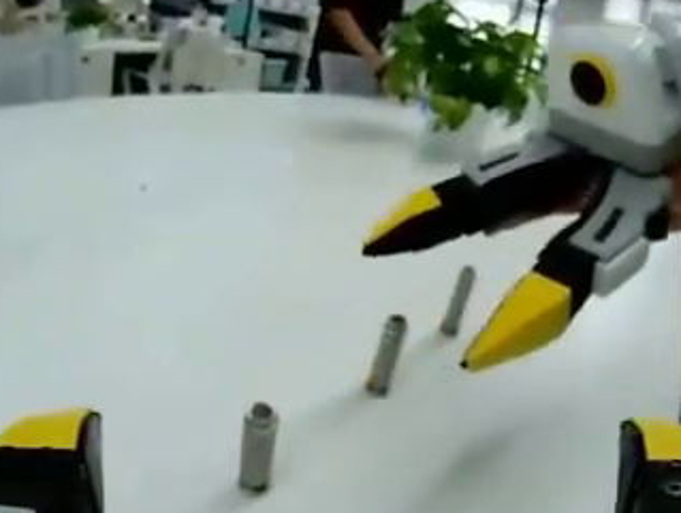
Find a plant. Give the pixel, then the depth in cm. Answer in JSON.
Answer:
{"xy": [464, 65], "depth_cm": 82.2}

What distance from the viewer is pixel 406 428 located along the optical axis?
259 millimetres

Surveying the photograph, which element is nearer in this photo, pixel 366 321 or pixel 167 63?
pixel 366 321

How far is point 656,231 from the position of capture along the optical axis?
183 mm

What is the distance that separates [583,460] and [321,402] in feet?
0.569

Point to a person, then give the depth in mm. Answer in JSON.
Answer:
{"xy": [368, 1], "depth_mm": 1331}

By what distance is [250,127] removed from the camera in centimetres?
87.8

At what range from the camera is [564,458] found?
0.242m

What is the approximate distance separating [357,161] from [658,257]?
1.779 feet

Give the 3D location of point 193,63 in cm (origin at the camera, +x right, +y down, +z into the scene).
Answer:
(-95.3, -119.5, 256.9)

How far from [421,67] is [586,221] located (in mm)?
774

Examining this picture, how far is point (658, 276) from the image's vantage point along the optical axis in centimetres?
52.7

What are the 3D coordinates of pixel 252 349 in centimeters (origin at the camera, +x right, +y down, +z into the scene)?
(-6.0, 6.4, 30.3)

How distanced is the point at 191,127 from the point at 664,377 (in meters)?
0.830

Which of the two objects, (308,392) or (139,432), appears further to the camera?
(308,392)

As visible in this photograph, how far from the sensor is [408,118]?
128.6 cm

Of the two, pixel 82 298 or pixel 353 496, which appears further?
pixel 82 298

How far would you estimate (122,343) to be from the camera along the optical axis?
0.278m

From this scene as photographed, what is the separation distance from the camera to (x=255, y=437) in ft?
0.636
